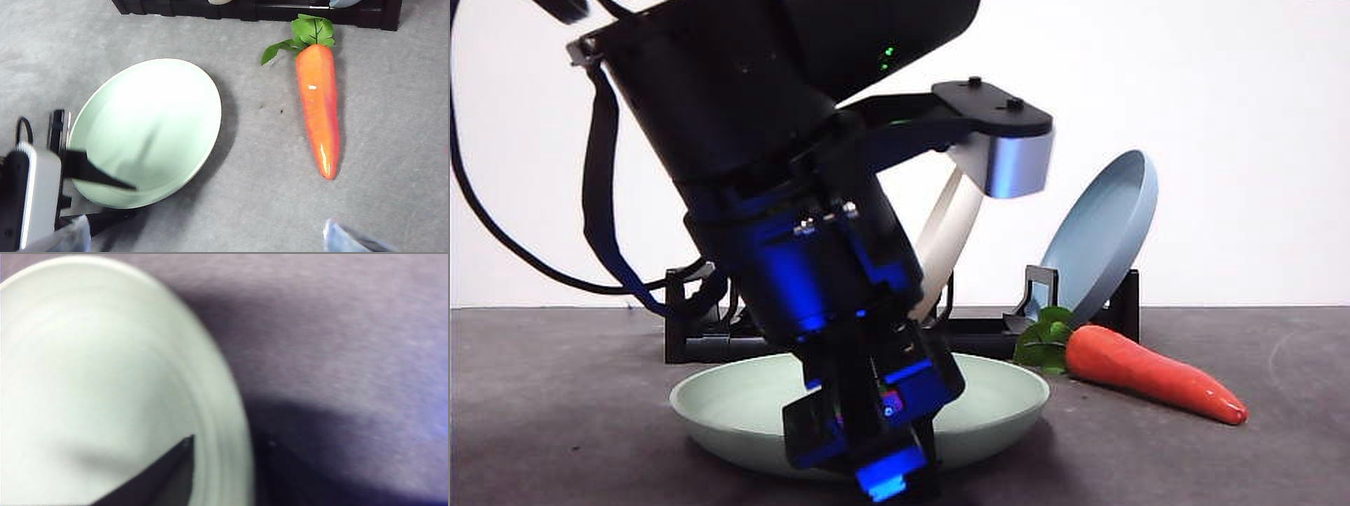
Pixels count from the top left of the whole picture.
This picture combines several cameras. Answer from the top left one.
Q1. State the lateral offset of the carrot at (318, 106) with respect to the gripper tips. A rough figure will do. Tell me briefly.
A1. Best guess: 10 centimeters right.

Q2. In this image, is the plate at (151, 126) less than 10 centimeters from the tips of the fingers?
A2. no

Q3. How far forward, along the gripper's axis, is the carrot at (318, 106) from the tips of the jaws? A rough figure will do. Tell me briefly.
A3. Approximately 21 centimeters.

